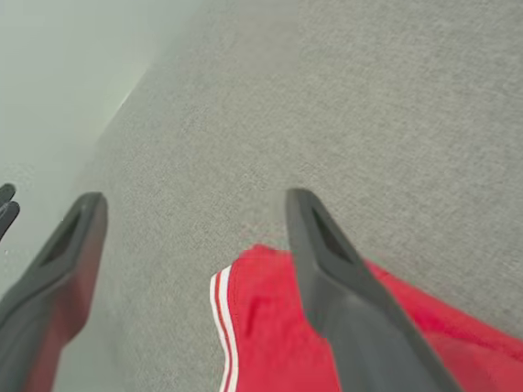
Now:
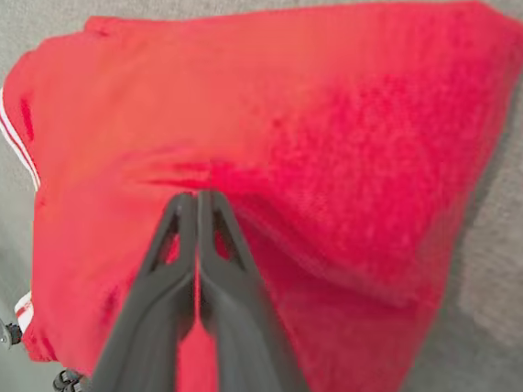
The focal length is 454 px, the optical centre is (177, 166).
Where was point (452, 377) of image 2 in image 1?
out of view
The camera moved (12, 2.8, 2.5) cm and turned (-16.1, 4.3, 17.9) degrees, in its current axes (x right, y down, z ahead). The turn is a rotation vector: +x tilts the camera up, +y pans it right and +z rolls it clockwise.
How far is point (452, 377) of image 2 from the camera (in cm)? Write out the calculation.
Same point in image 1: out of view, so can't triangulate
Estimated depth ≈ 11.6 cm
